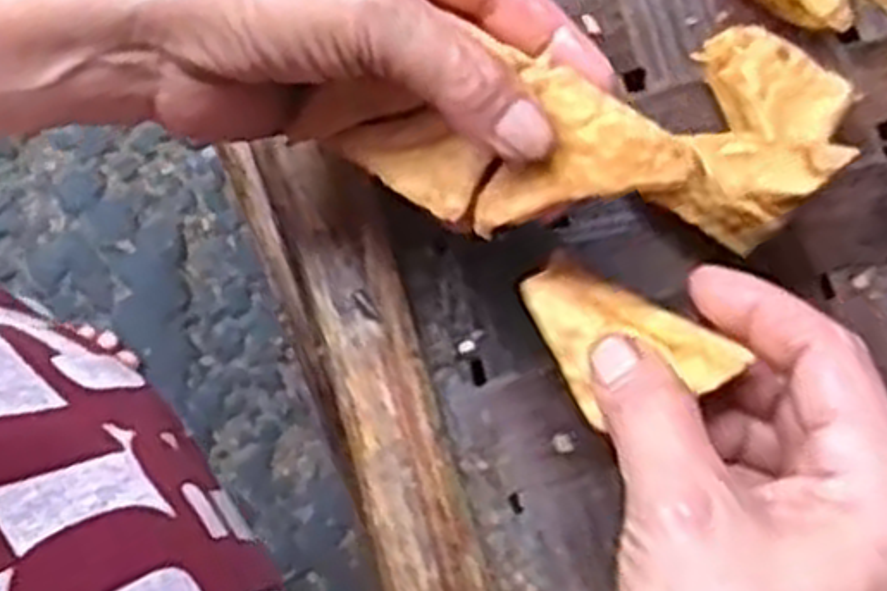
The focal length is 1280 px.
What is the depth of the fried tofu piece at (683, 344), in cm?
38.1
